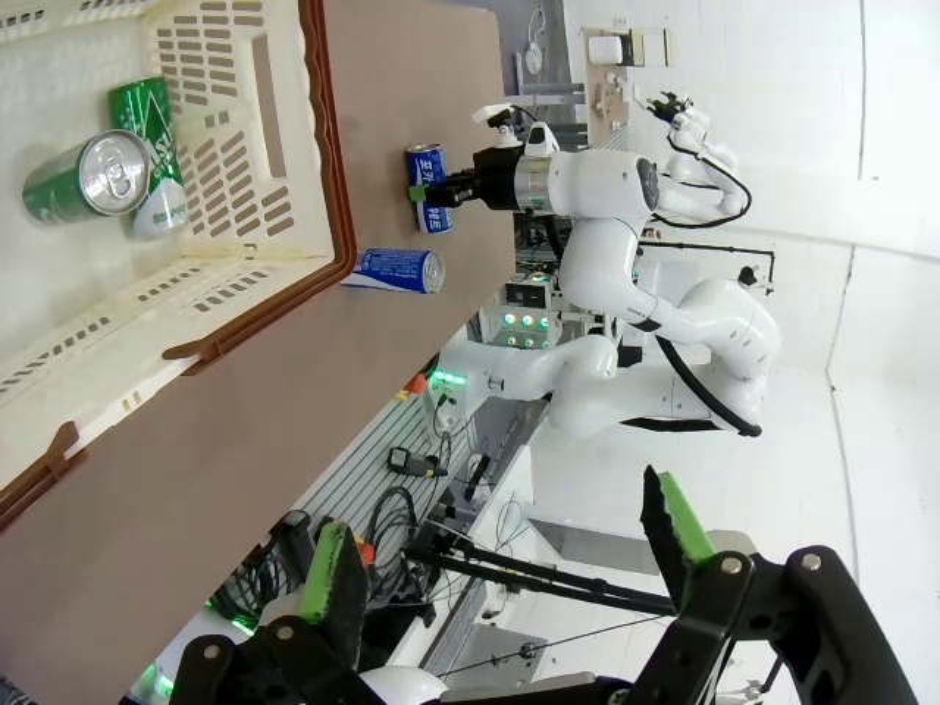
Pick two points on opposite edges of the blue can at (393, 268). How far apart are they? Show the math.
Actual size ≈ 4.8 cm
Edge pixels: (392, 290), (395, 251)
Size in pixels = √((395 - 392)² + (290 - 251)²) = 39 px
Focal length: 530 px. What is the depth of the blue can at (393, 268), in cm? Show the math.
Distance = focal length × actual size / size in pixels = 530 × 4.8 / 39 = 65.2 cm
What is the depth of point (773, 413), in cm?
398.0
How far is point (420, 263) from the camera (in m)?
0.611
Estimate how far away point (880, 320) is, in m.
3.796
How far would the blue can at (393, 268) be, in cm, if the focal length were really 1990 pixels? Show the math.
Distance = focal length × actual size / size in pixels = 1990 × 4.8 / 39 = 244.9 cm
